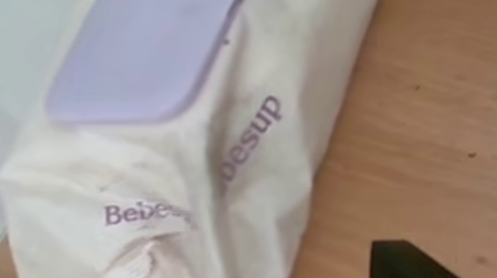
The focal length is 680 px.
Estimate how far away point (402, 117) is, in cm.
29.5
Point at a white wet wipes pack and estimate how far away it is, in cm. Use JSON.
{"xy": [176, 204], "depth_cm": 23.4}
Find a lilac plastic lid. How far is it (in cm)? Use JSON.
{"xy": [138, 61], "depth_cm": 23.5}
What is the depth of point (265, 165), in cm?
24.3
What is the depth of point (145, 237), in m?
0.251
